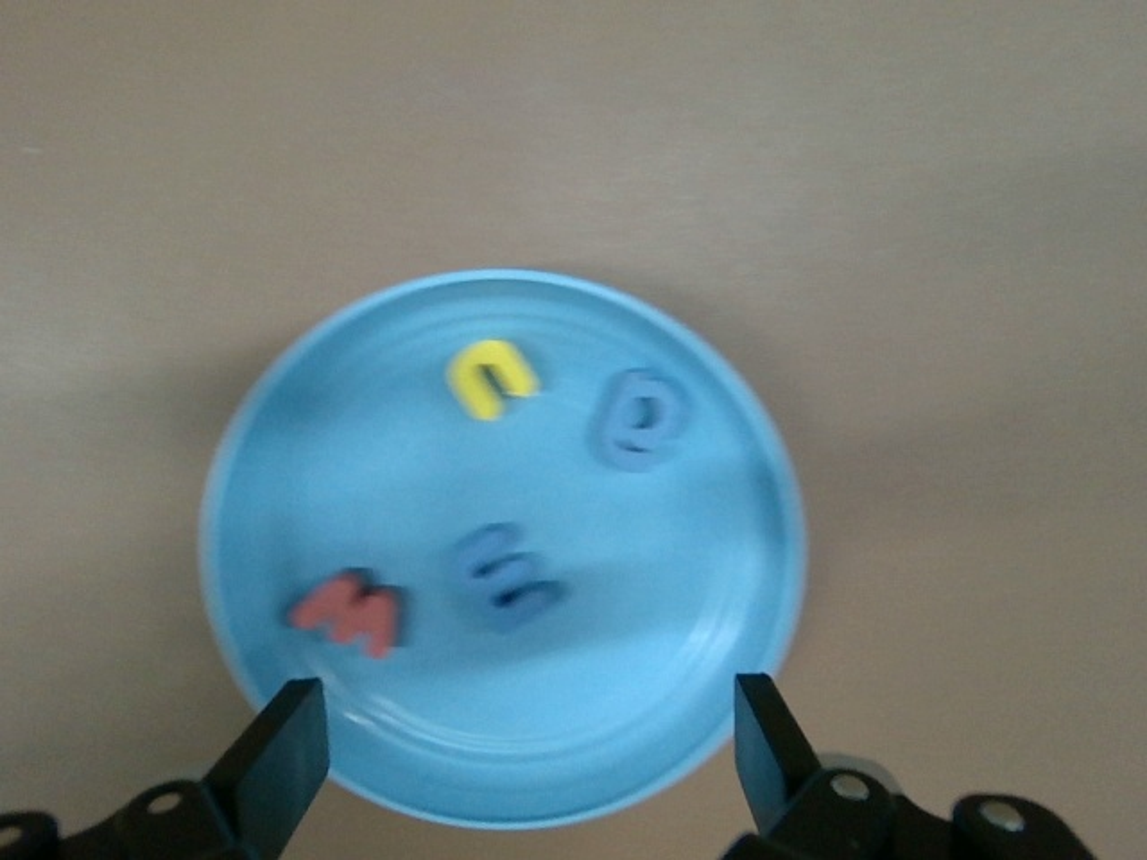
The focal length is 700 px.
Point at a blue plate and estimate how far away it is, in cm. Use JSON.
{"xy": [361, 466], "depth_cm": 24.2}
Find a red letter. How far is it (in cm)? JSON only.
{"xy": [350, 615], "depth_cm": 24.7}
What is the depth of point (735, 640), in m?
0.249
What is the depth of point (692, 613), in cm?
25.4
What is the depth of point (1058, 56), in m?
0.229
